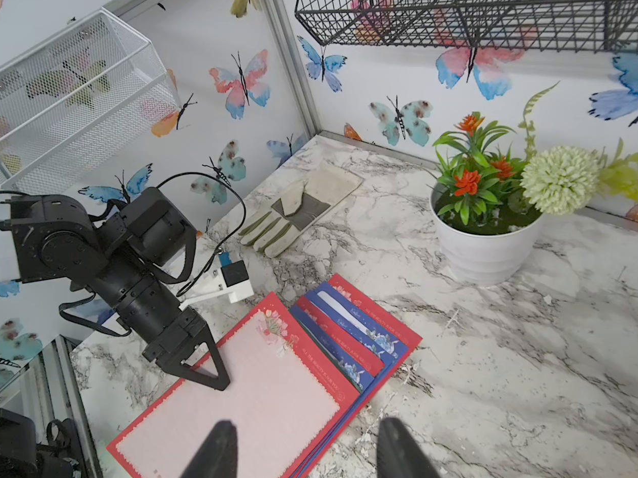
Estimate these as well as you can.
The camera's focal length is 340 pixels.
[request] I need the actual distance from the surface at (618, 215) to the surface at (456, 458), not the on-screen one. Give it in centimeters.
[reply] 39.7 centimeters
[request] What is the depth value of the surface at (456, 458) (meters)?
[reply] 0.359 meters
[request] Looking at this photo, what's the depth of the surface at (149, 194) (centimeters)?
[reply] 35.9 centimeters
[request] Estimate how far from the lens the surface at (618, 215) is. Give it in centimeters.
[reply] 50.8 centimeters
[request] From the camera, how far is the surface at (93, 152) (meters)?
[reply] 0.466 meters
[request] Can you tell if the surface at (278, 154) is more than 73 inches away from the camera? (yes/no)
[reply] no
